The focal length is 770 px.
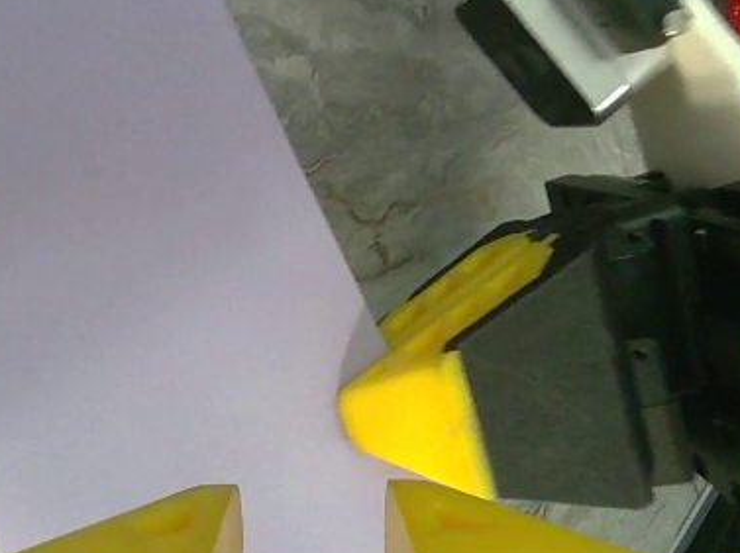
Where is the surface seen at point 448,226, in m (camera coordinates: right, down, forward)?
(0.024, -0.016, 0.246)

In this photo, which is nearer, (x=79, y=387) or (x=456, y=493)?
(x=456, y=493)

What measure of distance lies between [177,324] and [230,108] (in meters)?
0.05

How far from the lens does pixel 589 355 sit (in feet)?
0.55

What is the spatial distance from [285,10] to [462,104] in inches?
2.93

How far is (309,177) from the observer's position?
20.5 centimetres

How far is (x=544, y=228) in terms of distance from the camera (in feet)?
0.64

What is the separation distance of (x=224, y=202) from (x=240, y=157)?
0.01m

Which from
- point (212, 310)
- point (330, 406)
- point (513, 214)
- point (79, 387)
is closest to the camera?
point (79, 387)

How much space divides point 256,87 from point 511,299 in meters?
0.08

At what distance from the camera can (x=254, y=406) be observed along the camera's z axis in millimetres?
193

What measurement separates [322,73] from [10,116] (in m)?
0.09

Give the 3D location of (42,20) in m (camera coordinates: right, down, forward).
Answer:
(-0.069, -0.054, 0.153)

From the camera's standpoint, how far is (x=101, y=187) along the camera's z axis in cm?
16.3

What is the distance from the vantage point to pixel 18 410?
0.15m

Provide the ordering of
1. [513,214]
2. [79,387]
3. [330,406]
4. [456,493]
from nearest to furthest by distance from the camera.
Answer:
1. [456,493]
2. [79,387]
3. [330,406]
4. [513,214]

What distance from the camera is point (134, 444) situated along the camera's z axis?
17.1cm

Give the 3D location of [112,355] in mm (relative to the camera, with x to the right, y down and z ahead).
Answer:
(-57, 18, 167)

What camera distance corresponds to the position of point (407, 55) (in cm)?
23.1

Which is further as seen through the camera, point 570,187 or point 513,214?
point 513,214

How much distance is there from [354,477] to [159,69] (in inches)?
4.74

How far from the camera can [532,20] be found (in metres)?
0.16

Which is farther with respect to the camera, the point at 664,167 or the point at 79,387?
the point at 664,167
